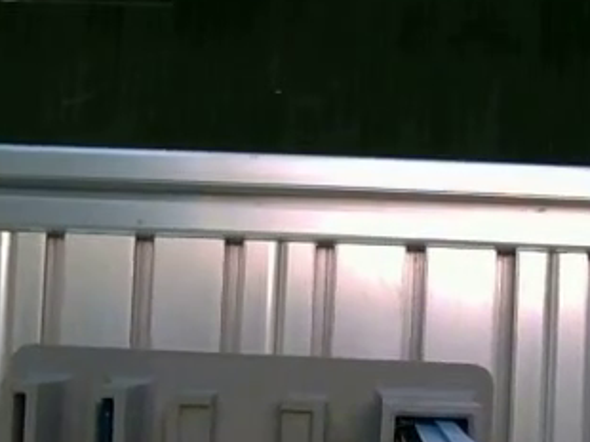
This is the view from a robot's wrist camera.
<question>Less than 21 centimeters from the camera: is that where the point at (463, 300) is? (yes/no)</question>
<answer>no</answer>
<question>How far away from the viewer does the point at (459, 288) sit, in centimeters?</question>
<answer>32.3</answer>
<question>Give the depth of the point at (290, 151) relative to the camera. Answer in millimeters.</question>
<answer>1184</answer>
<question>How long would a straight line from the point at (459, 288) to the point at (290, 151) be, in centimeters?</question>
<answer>87.4</answer>
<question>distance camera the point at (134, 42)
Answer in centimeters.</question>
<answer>123.3</answer>
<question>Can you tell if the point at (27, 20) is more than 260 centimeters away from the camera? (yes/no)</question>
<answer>no</answer>
